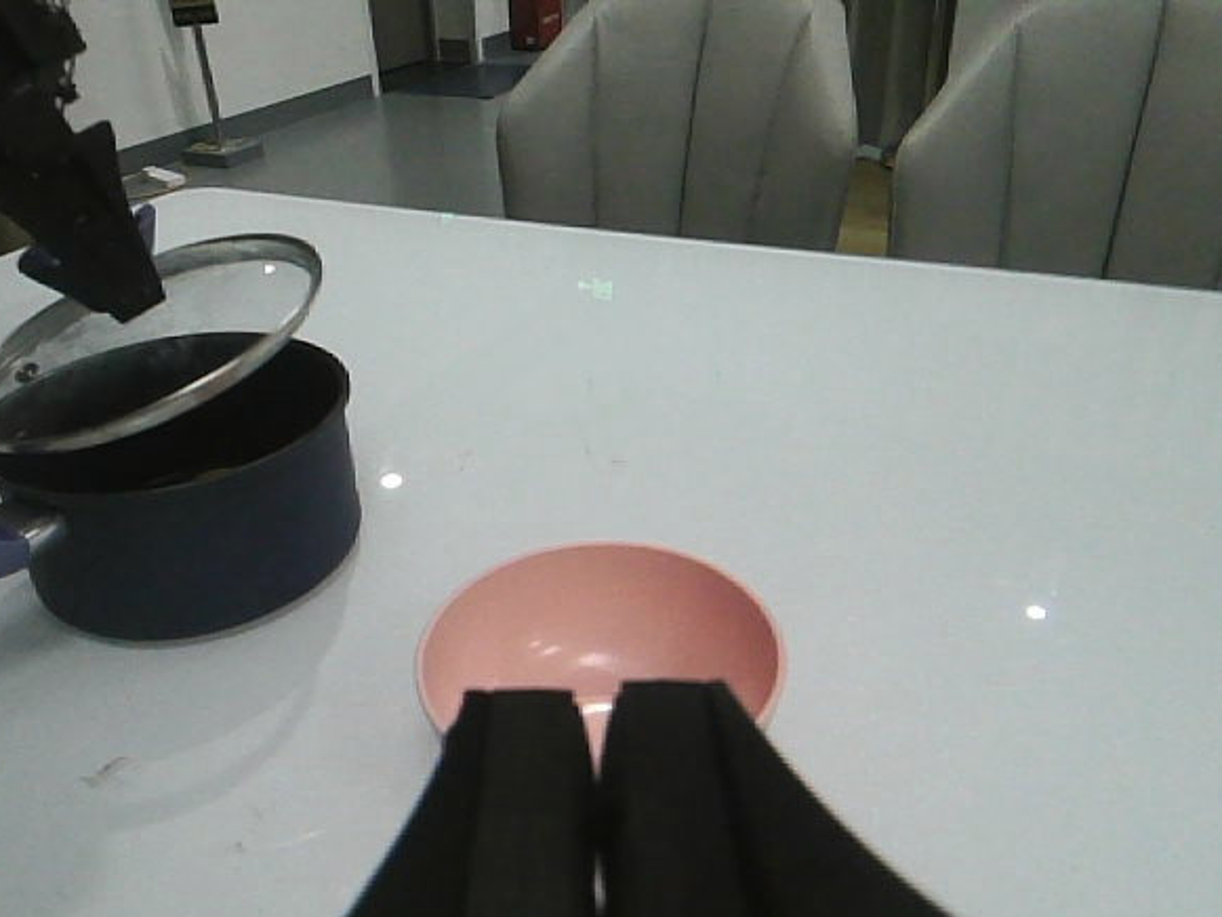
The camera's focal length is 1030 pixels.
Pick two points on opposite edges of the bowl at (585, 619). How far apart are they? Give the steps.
True span ≈ 13.2 cm
Edges: (419, 648), (783, 648)
Apparent span = 783 − 419 = 364 px
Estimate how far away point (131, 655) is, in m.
0.473
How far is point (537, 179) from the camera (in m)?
1.418
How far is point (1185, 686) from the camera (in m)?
0.434
